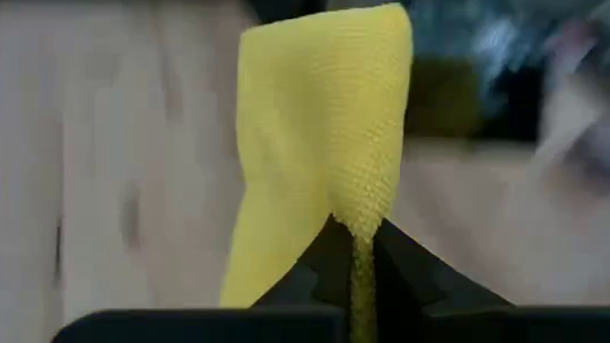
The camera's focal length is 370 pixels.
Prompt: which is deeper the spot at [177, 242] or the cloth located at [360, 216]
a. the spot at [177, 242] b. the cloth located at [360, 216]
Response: a

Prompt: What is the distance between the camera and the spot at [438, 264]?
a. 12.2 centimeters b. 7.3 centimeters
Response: b

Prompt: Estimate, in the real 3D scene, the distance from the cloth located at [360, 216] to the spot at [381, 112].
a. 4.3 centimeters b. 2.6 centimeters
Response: b

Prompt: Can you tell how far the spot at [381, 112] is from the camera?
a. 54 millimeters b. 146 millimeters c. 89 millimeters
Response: c

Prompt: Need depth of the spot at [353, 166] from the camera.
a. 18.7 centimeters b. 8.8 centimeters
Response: b

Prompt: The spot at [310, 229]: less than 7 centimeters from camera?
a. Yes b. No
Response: b

